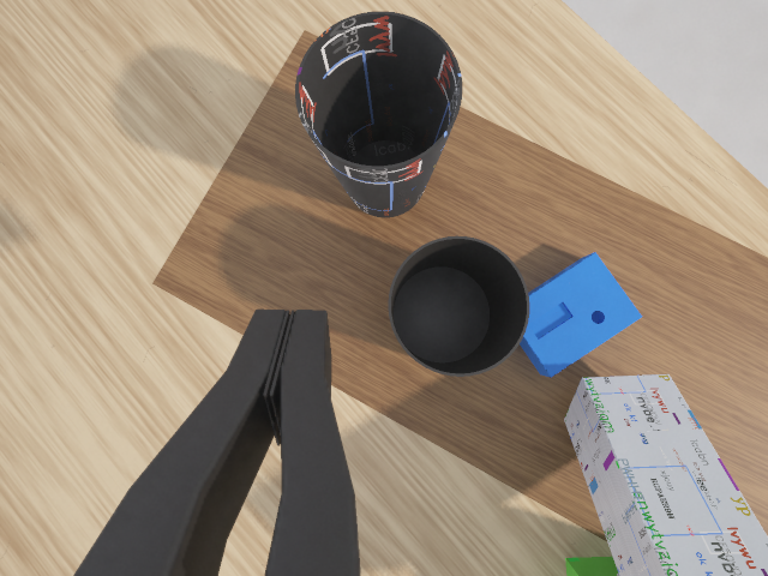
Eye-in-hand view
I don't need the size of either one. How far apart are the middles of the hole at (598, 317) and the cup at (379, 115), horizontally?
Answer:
about 172 mm
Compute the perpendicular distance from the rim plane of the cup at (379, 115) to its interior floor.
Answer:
about 114 mm
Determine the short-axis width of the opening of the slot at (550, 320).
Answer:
about 11 mm
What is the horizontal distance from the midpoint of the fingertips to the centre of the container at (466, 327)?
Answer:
about 64 mm
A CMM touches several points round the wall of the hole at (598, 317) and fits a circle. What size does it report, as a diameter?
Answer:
about 9 mm
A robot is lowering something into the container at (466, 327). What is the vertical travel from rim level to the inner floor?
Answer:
about 87 mm
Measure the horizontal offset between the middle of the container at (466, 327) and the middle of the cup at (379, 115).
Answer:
about 107 mm
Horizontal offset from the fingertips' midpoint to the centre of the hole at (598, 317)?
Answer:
about 162 mm
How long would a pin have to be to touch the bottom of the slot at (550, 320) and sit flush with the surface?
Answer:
about 3 mm
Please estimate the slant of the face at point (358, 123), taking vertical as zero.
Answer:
about 5 degrees
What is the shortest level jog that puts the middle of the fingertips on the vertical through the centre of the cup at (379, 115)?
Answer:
about 118 mm
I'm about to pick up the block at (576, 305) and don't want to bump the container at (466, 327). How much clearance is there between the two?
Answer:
about 5 mm
